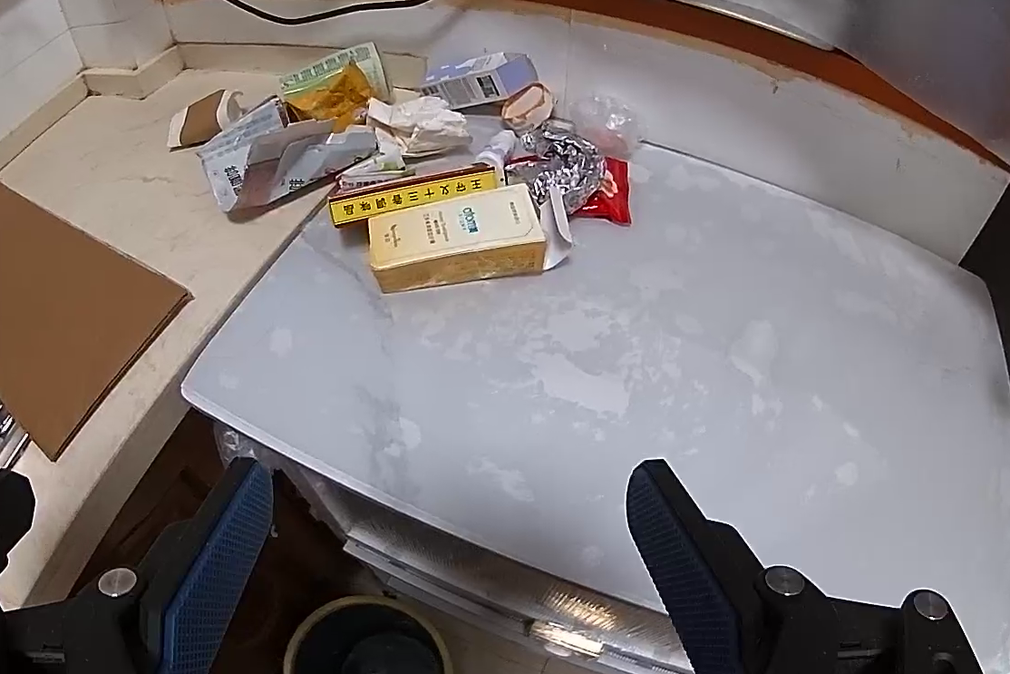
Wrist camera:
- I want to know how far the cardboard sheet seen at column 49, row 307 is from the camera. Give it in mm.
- Around 454 millimetres.
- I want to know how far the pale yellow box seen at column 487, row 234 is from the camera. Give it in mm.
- Around 413 millimetres.
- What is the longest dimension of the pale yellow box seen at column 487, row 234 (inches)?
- That's around 5.1 inches.
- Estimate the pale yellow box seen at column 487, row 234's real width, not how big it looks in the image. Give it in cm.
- I'd say 6.6 centimetres.
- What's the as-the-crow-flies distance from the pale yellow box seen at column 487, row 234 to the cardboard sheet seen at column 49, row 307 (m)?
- ~0.421 metres
